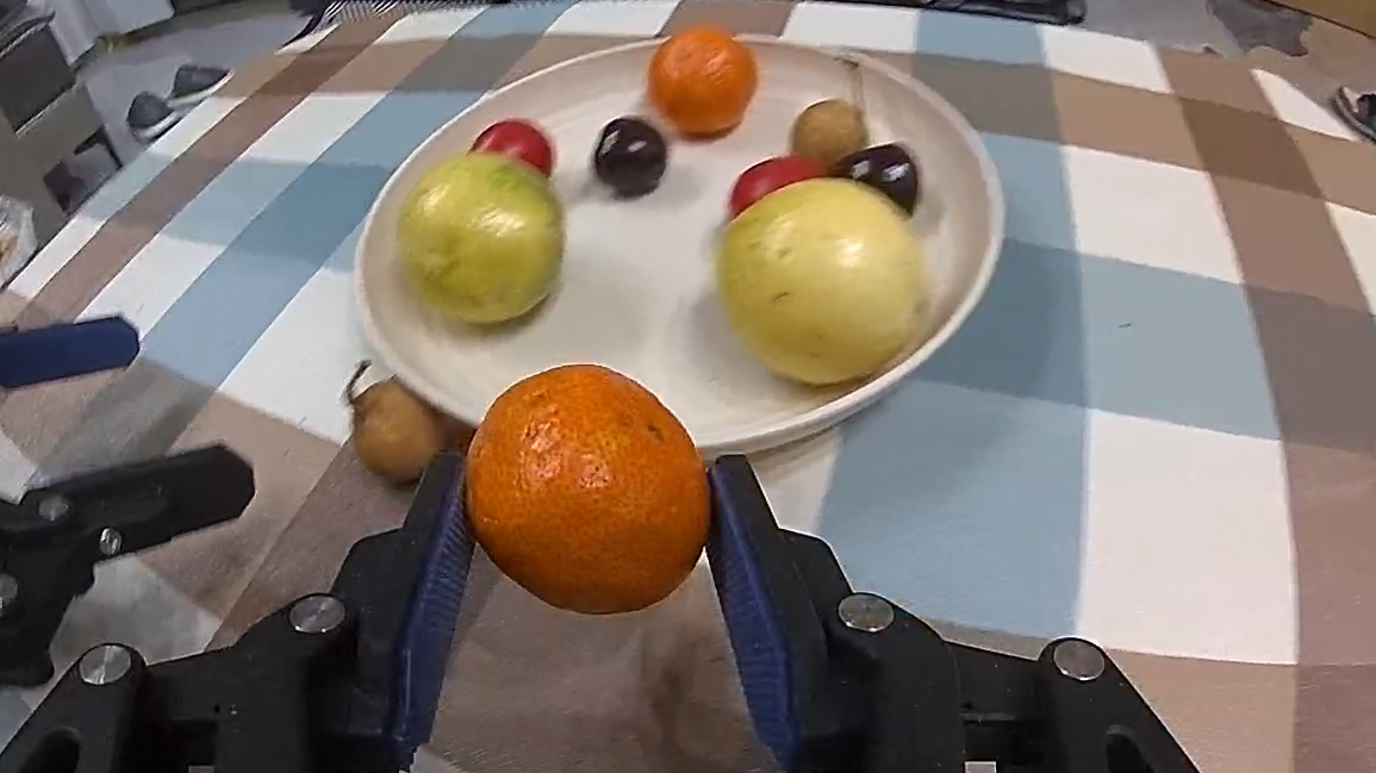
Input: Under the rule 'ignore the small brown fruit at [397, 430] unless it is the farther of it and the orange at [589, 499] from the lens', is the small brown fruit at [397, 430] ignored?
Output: no
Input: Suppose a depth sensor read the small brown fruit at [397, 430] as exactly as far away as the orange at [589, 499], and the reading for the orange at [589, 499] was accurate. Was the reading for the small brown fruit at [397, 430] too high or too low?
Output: too low
